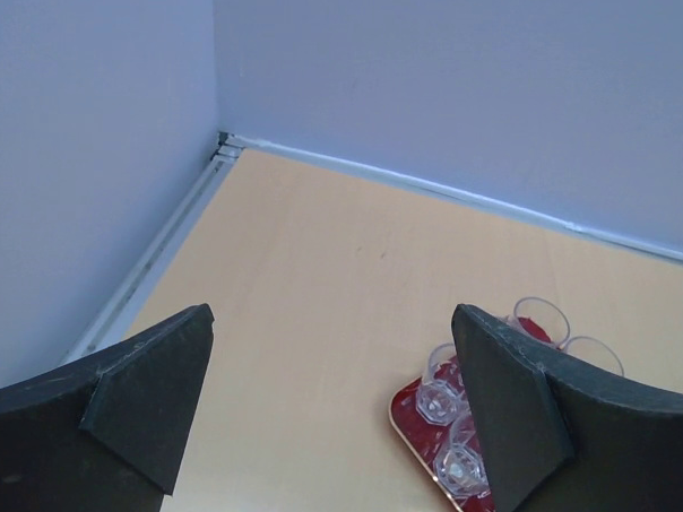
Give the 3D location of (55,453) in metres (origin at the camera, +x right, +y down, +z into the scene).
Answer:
(-0.047, 0.032, 0.072)

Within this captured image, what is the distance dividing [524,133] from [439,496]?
511mm

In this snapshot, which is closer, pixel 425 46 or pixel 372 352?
pixel 372 352

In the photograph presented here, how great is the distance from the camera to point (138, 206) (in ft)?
1.816

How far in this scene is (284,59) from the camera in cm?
65.4

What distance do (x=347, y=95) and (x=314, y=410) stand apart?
46.2 cm

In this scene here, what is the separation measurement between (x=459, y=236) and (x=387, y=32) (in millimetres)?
301

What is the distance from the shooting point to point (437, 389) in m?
0.460

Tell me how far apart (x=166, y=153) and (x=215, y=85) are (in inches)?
6.53

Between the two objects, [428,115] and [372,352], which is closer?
[372,352]

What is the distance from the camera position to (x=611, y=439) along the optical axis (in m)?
0.061

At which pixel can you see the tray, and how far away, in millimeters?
[406, 408], 445 millimeters

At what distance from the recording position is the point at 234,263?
553mm

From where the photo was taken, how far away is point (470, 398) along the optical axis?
134 mm

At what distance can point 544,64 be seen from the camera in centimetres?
58.2

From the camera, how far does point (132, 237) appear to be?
0.554m

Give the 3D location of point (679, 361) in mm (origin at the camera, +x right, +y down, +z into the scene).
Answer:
(441, 137, 560)

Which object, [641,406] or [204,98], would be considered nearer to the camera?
[641,406]
